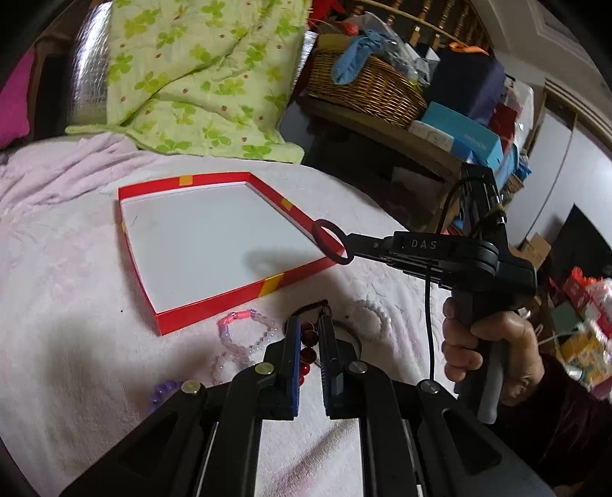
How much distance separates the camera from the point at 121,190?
27.4 cm

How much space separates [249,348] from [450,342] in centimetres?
17.6

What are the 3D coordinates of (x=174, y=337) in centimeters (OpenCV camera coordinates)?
(-11.9, 6.8, 18.2)

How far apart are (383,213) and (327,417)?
0.588m

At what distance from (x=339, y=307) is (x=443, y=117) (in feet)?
2.604

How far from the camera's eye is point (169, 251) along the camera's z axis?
24.6 centimetres

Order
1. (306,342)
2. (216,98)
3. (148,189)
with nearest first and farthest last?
(306,342) < (148,189) < (216,98)

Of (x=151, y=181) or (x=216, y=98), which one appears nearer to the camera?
(x=151, y=181)

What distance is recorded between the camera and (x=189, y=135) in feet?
1.888

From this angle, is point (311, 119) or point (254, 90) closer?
point (254, 90)

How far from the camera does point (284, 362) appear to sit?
0.273 ft

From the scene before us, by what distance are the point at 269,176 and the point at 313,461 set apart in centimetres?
57.3

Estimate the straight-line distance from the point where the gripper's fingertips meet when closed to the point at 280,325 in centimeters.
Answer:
11.1

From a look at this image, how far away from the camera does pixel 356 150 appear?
1.074m

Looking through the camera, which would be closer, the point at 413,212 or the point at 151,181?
the point at 151,181

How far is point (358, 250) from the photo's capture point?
223 mm

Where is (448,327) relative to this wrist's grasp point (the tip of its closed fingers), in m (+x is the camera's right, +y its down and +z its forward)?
(0.117, 0.018, 0.030)

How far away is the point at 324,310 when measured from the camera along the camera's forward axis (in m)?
0.264

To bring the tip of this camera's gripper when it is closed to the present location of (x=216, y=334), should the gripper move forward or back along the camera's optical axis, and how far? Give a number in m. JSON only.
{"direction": "forward", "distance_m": 0.070}

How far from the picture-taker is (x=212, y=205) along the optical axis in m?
0.350

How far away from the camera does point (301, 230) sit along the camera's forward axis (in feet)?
1.252

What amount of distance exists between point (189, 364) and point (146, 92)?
82.2 centimetres

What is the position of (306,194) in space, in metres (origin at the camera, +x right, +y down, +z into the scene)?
(0.001, -0.159, 0.536)

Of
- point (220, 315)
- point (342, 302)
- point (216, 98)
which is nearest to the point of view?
point (220, 315)

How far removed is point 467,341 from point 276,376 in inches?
6.12

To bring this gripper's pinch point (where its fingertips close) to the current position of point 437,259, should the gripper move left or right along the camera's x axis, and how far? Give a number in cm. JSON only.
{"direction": "right", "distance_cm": 9.0}

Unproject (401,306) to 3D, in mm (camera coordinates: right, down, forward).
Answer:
(141, 65, 323)
